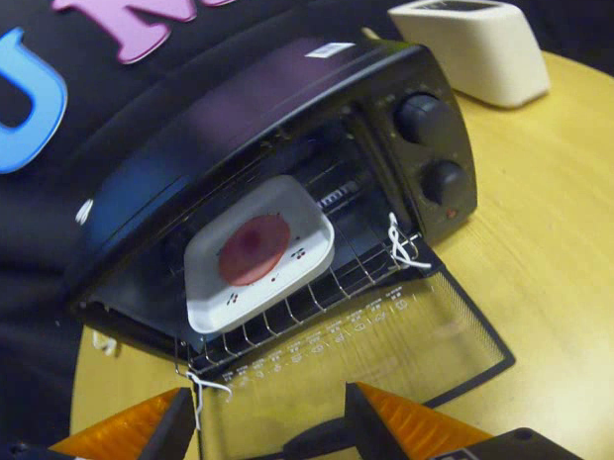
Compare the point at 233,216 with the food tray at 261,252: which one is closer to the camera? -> That would be the food tray at 261,252.
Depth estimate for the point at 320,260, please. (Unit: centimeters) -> Looks like 23.6 cm.
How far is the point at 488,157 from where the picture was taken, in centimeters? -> Around 31.5 cm.
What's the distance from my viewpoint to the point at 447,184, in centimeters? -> Its depth is about 20.4 cm.
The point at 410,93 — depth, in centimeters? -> Approximately 16.9 cm.
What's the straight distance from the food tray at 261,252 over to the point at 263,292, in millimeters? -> Just about 49 mm.
